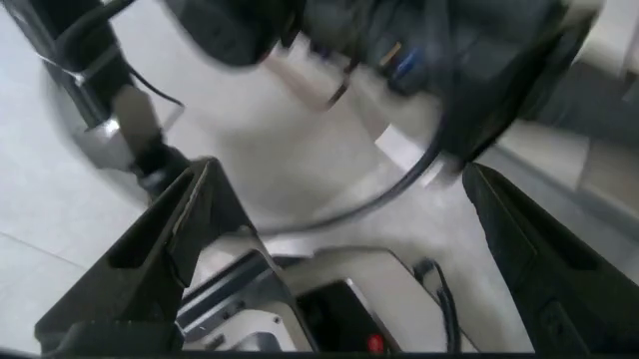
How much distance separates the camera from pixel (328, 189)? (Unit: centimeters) Seen from the camera, pixel (328, 189) lies at a depth of 99.6 centimeters.
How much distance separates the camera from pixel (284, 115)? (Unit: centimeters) Seen from the camera, pixel (284, 115) lies at a depth of 77.9 centimeters.
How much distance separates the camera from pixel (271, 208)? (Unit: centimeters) Seen from the camera, pixel (271, 208) lies at a depth of 94.4 centimeters.
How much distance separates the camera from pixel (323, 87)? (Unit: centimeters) Seen from the camera, pixel (323, 87) lies at a depth of 78.6 centimeters.
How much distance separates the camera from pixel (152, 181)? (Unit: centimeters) Seen from the camera, pixel (152, 181) lies at a depth of 45.7 centimeters.
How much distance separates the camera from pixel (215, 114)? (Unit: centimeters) Seen from the camera, pixel (215, 114) lies at a depth of 72.6 centimeters.
